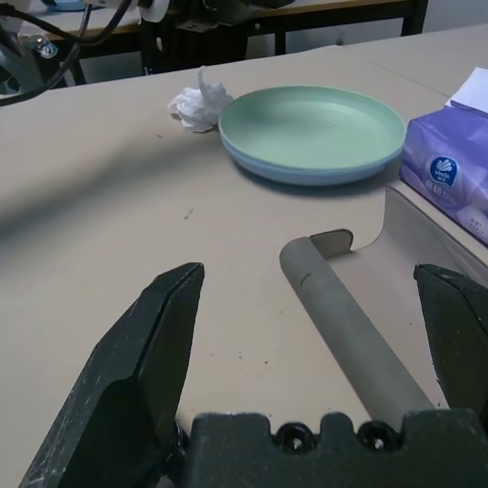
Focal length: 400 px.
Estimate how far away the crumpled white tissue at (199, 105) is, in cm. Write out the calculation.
Physical span ~ 6.5 cm
Endpoints: (182, 125), (220, 83)
Apparent span = sqrt((220 - 182)**2 + (125 - 83)**2) = 57 px
Distance = focal length * physical span / apparent span = 400 * 6.5 / 57 = 45.6 cm
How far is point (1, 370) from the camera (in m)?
0.219
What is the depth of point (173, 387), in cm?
9.6
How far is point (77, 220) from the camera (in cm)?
32.8
